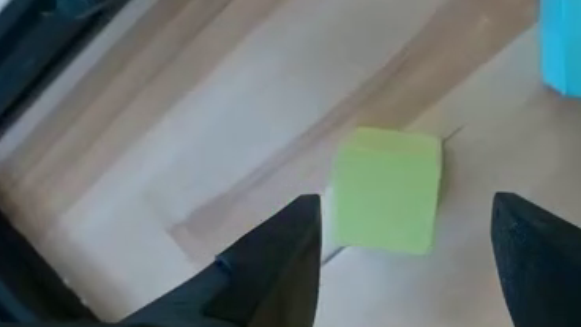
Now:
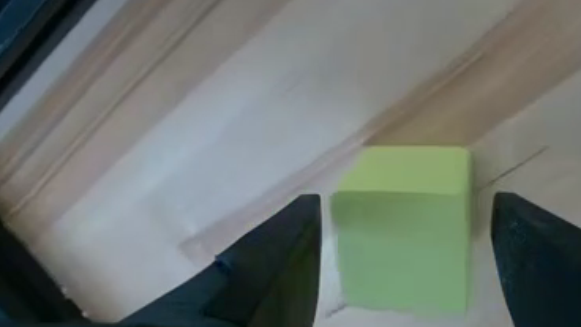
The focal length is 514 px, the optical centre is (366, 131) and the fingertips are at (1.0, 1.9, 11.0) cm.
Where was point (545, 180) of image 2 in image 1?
[466, 151]
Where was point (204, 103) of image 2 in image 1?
[194, 105]
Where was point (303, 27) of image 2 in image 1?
[277, 39]
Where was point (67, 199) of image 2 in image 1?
[70, 198]
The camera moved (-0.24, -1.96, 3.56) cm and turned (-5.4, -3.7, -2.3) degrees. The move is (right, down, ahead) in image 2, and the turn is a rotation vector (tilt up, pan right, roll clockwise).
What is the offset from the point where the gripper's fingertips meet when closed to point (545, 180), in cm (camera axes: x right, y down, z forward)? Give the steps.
In image 1: (466, 151)
Lens distortion: small
Without the rotation = (466, 151) rotated by (5.4, 3.7, 2.3) degrees = (501, 107)
Parallax in y = 107 - 180 = -73 px
Pixels from centre = 107 - 131 = -24 px
Depth = (focal length · move down - pixels from centre · move ahead) / parallax = (514 · (-1.96) - (-24) · 3.56) / (-73) = (-1007.44 - (-85.44)) / (-73) = -922 / (-73) = 12.6 cm
Right of the camera = (x - centre x) · depth / focal length = (545 - 366) · 12.6 / 514 = 4.4 cm
Down from the camera = (y - centre y) · depth / focal length = (180 - 131) · 12.6 / 514 = 1.2 cm
From the fingertips = (right, down, depth) - fingertips = (4.4, 1.2, 12.6) - (1.0, 1.9, 11.0) = (3.4, -0.7, 1.6) cm
Between the fingers? no
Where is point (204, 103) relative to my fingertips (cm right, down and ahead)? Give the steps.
In image 1: (194, 105)
Lens distortion: small
Without the rotation = (194, 105) rotated by (5.4, 3.7, 2.3) degrees = (231, 51)
Parallax in y = 51 - 103 = -52 px
Pixels from centre = 51 - 131 = -80 px
Depth = (focal length · move down - pixels from centre · move ahead) / parallax = (514 · (-1.96) - (-80) · 3.56) / (-52) = (-1007.44 - (-284.8)) / (-52) = -722.64 / (-52) = 13.9 cm
Right of the camera = (x - centre x) · depth / focal length = (204 - 366) · 13.9 / 514 = -4.4 cm
Down from the camera = (y - centre y) · depth / focal length = (103 - 131) · 13.9 / 514 = -0.8 cm
From the fingertips = (right, down, depth) - fingertips = (-4.4, -0.8, 13.9) - (1.0, 1.9, 11.0) = (-5.4, -2.7, 2.9) cm
Between the fingers? no
